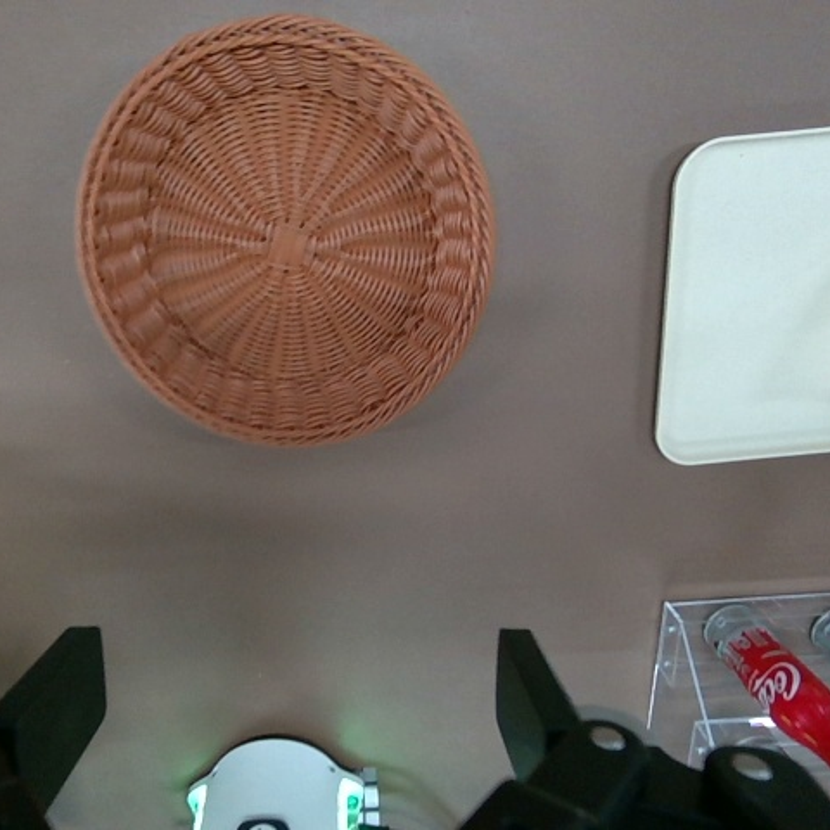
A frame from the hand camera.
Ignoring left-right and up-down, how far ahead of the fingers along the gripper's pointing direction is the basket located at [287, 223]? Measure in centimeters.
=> 36.7 cm
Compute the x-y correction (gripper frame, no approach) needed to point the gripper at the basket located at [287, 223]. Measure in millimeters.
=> left 37 mm; up 143 mm
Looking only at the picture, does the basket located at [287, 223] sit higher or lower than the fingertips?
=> higher
